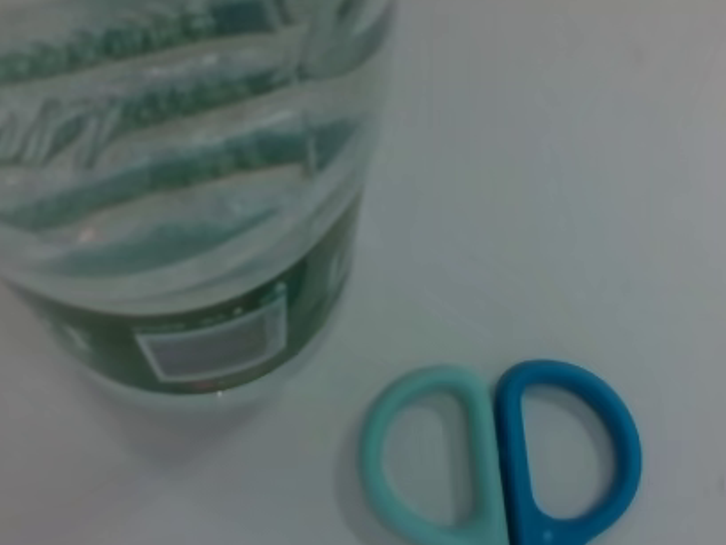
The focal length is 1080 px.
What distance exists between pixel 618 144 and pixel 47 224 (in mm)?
152

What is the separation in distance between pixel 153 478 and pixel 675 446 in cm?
10.2

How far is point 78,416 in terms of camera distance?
8.27 inches

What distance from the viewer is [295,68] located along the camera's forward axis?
0.105 metres

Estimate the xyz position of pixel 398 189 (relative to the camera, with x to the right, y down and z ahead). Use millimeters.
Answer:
(7, -17, 229)

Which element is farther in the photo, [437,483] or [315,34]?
[437,483]

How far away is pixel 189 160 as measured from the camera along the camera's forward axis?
0.107 metres

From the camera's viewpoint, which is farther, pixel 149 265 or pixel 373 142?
pixel 373 142

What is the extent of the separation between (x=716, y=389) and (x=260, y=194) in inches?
5.29

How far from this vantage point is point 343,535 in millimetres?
206

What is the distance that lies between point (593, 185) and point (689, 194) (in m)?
0.020

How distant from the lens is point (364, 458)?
0.209 metres

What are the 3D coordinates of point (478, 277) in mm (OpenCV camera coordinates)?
(24, 1, 224)

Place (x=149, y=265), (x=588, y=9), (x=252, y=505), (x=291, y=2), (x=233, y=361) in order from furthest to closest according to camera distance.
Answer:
(x=588, y=9), (x=252, y=505), (x=233, y=361), (x=149, y=265), (x=291, y=2)

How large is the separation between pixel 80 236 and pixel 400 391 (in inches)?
4.33

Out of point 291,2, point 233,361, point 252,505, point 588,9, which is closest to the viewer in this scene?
point 291,2

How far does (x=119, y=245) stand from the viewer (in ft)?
0.383

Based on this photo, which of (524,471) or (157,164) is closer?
(157,164)

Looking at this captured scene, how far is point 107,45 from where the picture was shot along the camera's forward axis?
0.313 ft

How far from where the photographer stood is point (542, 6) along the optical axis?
9.61 inches

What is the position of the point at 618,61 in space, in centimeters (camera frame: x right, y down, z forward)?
(5.4, -4.5, 24.1)

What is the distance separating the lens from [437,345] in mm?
219

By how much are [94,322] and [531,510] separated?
0.101 meters
